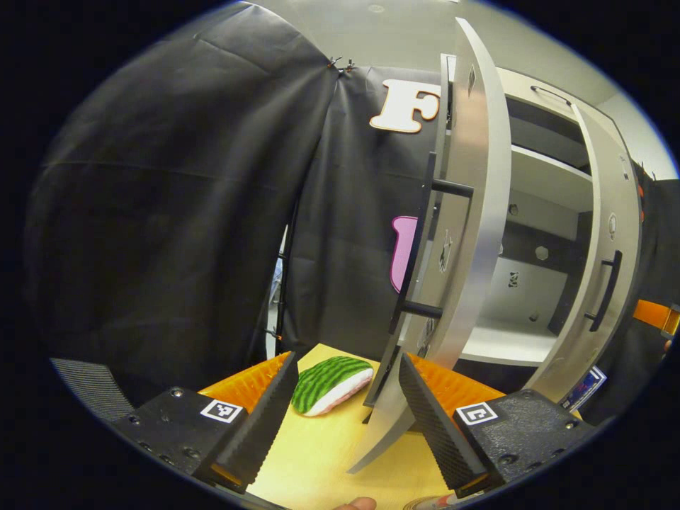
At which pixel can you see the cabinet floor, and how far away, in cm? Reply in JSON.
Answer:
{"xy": [503, 343], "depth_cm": 34.9}

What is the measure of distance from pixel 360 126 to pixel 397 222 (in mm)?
428

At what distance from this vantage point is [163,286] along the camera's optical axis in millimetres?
364

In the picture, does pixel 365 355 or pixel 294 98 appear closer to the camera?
pixel 294 98

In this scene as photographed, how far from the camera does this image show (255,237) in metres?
0.585

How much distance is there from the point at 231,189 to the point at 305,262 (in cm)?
36.6

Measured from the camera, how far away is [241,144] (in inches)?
17.61

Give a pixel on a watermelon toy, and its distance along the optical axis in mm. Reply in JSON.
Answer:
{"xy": [330, 382], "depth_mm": 448}

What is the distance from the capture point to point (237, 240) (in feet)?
1.746

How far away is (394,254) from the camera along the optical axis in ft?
2.334

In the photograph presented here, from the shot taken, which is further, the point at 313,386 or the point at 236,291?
the point at 236,291

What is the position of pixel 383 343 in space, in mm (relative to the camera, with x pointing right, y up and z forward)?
(155, -365, 757)

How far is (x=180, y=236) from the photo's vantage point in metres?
0.384

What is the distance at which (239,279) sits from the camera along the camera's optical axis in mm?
563

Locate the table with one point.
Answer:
(326, 460)

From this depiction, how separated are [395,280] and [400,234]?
17.0 centimetres

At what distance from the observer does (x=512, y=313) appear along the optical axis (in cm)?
48.9

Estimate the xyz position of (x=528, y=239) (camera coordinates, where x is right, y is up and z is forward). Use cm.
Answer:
(51.4, 5.1, 46.0)

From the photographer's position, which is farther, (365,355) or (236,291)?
(365,355)

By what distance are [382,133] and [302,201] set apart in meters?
0.390
